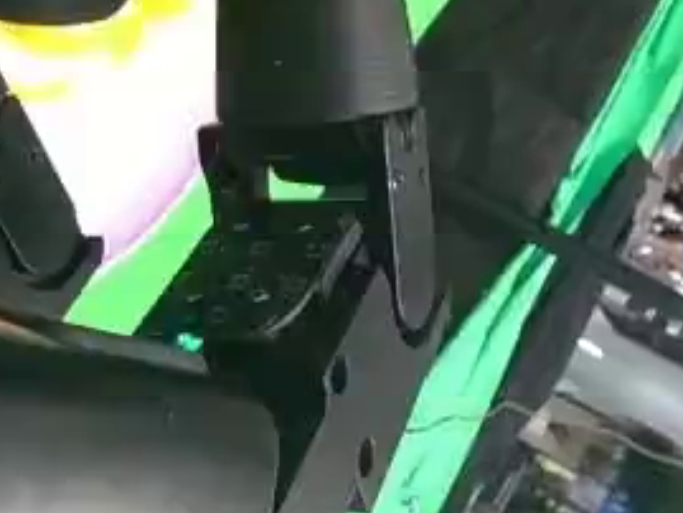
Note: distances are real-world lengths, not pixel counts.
Any idea how far the point at (364, 128) is from the point at (153, 125)?
=> 22.2 cm
What's the depth of the point at (153, 125) in this frame?
=> 33.0 cm
The point at (333, 173) to the point at (115, 110), how far?
=> 20.2 cm
